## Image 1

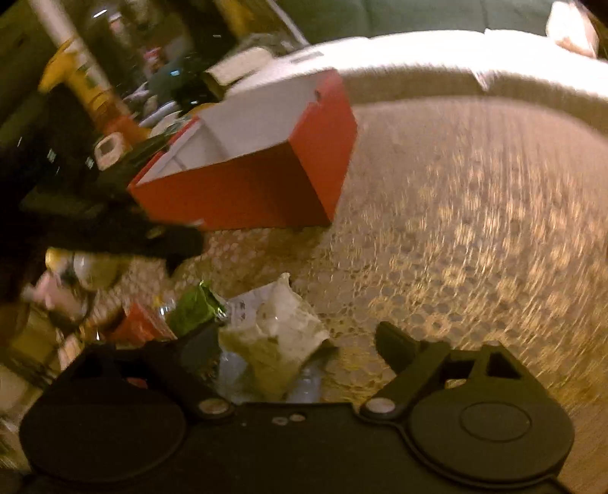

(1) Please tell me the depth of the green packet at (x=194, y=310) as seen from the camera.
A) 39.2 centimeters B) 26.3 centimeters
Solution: B
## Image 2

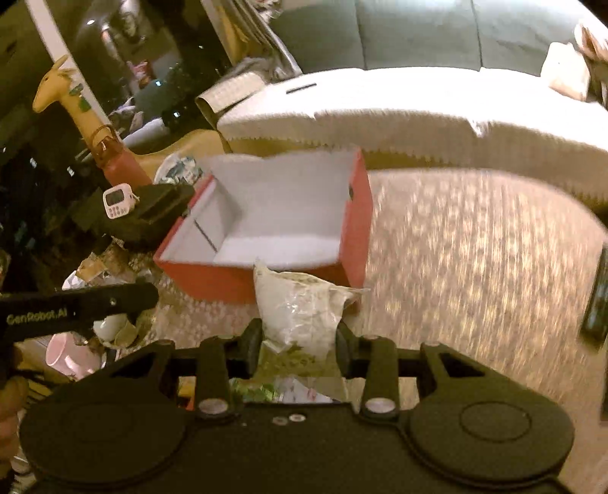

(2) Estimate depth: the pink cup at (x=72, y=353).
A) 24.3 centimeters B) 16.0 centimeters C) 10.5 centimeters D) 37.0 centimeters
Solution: D
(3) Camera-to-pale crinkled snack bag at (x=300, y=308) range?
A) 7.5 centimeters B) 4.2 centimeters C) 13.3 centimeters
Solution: C
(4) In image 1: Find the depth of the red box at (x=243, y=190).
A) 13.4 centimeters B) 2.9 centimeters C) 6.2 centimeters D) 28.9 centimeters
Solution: D
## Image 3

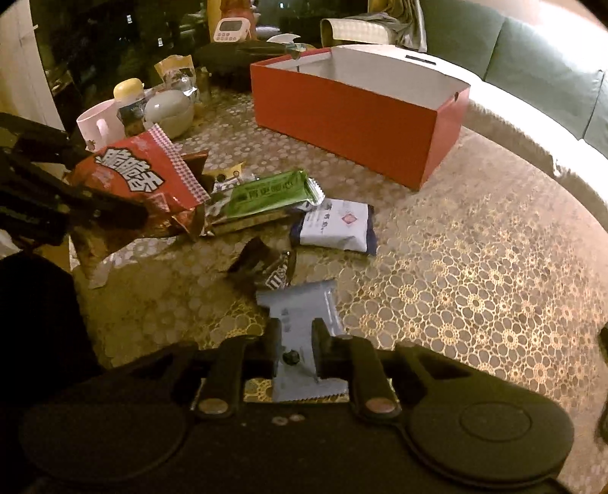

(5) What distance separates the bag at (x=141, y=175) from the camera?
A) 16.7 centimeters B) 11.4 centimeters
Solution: A
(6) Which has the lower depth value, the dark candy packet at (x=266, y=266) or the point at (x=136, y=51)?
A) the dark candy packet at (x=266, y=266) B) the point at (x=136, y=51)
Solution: A
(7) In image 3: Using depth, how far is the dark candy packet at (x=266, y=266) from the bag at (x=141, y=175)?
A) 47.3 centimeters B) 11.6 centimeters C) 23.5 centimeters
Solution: B
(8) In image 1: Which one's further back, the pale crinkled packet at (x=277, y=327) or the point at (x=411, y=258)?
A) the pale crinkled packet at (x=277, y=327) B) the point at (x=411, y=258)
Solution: B
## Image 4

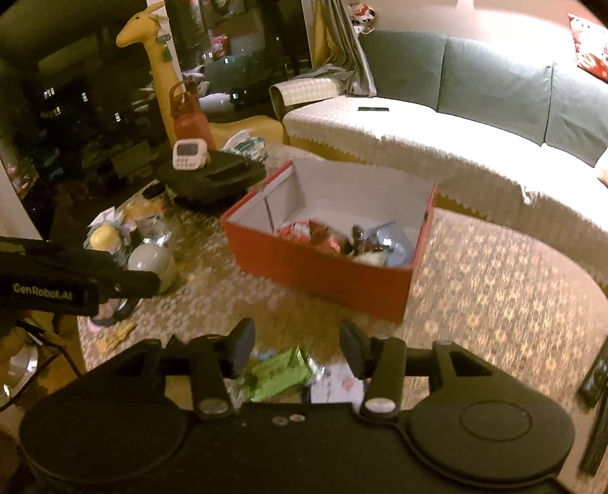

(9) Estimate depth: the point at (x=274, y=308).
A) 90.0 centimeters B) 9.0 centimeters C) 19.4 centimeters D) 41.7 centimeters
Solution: D
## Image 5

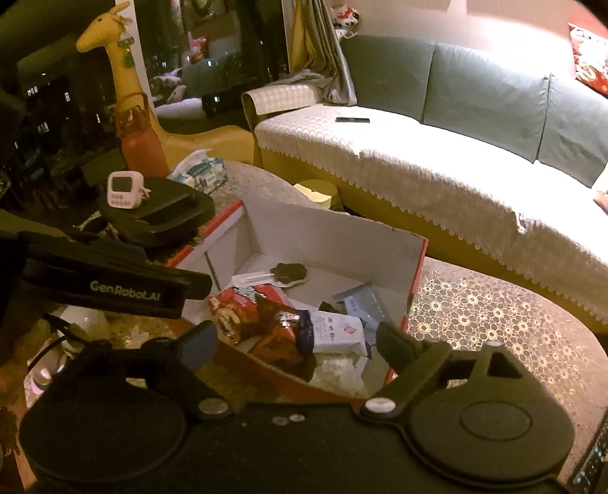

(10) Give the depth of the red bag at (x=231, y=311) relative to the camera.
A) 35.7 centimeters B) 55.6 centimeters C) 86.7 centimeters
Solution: A
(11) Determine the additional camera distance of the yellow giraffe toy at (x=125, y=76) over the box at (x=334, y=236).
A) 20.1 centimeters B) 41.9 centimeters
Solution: B
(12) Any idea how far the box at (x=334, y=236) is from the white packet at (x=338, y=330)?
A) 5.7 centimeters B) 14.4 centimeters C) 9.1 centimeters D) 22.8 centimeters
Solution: B
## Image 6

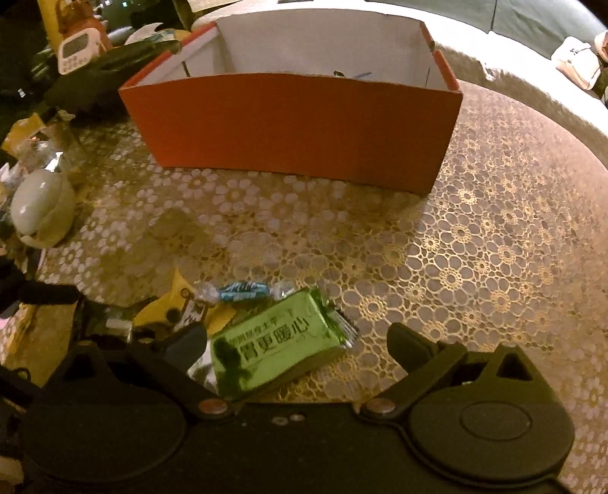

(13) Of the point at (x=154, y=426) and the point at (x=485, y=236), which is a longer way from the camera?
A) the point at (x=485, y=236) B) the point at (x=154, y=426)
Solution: A
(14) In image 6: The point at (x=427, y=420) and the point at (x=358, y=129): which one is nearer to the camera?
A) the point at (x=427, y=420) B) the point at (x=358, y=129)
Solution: A
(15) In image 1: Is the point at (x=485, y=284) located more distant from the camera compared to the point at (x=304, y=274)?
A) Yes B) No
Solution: B
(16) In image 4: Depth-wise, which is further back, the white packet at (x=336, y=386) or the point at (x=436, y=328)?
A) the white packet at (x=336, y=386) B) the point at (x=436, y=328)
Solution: B
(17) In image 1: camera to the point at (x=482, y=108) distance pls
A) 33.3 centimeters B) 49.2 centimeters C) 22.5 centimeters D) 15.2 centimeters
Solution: A
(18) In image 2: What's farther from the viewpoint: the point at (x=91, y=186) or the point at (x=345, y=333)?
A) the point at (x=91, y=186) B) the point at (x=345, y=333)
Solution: A
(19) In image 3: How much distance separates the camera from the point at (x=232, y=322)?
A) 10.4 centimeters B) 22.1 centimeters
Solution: B
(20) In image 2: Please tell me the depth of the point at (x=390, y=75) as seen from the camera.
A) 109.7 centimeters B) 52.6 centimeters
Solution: A
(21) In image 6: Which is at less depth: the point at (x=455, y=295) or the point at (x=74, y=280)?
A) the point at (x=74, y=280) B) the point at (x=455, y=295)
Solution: B
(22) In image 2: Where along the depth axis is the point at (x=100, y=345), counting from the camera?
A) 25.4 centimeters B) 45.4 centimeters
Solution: B
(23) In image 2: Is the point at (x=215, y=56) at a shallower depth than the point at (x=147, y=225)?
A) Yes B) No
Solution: B
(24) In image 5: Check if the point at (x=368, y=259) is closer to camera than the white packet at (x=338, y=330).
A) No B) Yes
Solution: A
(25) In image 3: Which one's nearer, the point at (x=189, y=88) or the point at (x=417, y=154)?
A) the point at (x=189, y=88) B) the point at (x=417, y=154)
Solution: B
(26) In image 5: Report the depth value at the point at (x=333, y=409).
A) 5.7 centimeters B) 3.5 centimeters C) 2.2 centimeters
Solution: A
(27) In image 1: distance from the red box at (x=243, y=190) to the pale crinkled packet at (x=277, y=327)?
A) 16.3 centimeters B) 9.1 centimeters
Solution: A
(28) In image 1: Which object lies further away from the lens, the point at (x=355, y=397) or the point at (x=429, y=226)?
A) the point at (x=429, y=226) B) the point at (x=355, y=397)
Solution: A
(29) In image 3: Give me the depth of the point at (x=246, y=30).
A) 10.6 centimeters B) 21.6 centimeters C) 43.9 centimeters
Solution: C
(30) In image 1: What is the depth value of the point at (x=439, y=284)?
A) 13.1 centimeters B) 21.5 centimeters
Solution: B
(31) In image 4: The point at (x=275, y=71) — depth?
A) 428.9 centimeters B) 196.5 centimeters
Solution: B
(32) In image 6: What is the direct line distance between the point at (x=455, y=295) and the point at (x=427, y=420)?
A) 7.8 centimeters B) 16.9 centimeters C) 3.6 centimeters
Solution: B
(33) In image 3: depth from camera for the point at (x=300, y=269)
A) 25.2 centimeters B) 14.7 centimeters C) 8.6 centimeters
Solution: A
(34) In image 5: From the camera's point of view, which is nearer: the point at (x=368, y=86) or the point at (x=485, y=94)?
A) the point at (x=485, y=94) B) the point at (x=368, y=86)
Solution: A
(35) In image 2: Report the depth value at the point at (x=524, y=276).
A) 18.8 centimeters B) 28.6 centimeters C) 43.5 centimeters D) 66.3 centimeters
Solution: B
